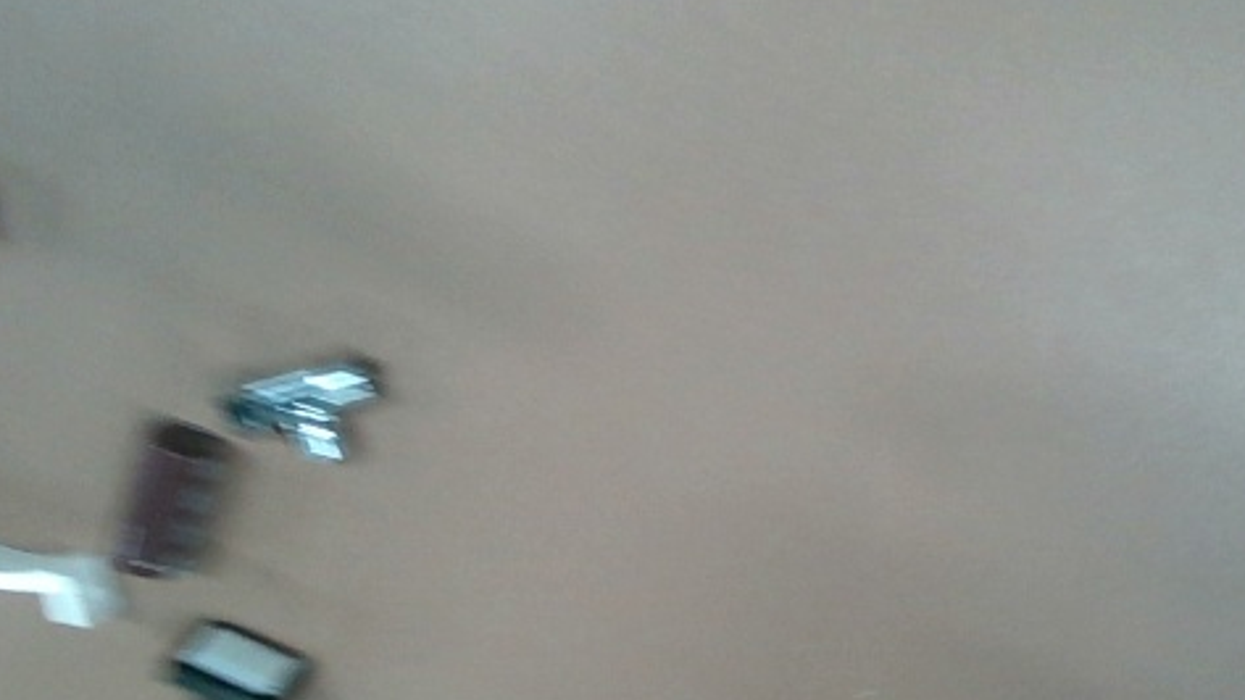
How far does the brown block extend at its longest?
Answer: close to 6.6 cm
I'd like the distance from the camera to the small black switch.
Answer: 42.9 cm, roughly.
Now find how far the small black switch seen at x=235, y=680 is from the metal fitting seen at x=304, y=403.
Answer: Best guess: 12.5 cm.
